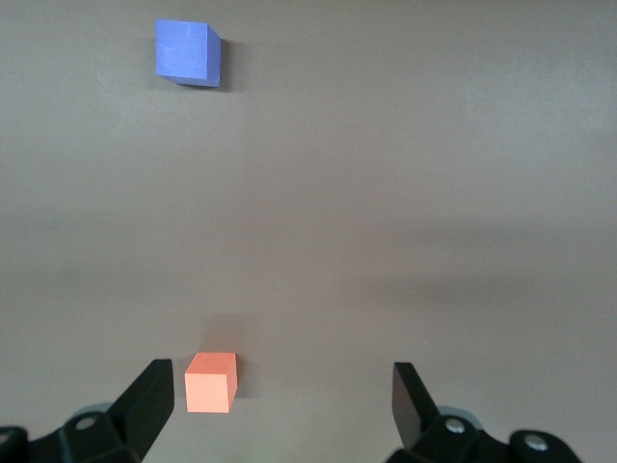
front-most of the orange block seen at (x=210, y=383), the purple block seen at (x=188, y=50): purple block
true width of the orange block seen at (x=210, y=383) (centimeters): 7.8
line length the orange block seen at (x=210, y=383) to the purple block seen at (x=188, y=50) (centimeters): 43.6
